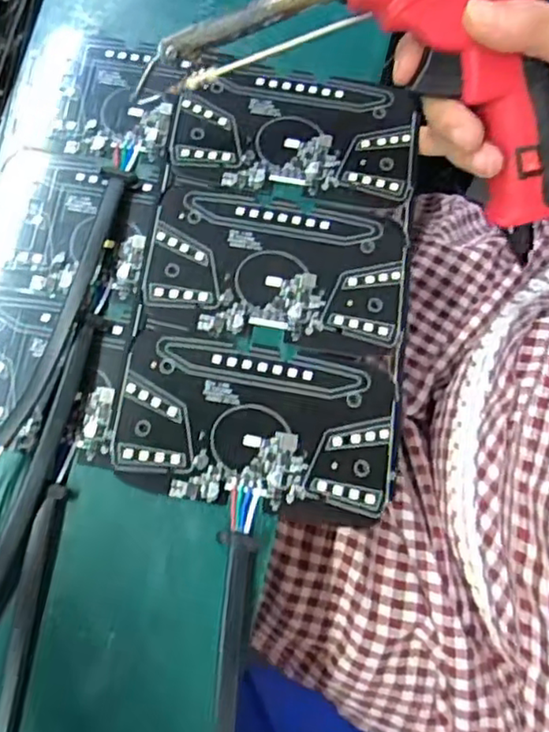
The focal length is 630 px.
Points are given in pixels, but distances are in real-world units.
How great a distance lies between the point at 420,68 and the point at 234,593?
0.826 ft

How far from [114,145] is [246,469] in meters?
0.184

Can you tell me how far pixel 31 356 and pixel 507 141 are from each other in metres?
0.249

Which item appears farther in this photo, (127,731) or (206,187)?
(206,187)

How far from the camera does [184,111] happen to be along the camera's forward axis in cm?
33.0

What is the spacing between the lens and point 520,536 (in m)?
0.329

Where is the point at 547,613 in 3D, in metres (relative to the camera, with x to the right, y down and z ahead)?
(0.107, 0.097, 0.310)

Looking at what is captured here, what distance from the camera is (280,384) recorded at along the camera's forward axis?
0.320 m

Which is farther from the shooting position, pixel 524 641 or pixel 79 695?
pixel 524 641

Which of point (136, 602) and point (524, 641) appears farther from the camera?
point (524, 641)

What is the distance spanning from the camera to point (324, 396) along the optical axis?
0.323 m

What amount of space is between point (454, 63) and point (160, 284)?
171 mm

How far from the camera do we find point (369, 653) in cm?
40.0

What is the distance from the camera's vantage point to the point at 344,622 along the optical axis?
0.405 metres

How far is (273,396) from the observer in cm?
31.9

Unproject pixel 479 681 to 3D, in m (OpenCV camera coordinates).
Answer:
(0.102, 0.162, 0.400)

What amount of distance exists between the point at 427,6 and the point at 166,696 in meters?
0.317

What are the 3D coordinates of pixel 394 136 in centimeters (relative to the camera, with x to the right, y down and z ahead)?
(6.2, -13.1, 34.8)

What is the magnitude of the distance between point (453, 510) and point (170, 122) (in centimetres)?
27.8

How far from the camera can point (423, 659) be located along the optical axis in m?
0.414

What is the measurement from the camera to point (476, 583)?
407mm
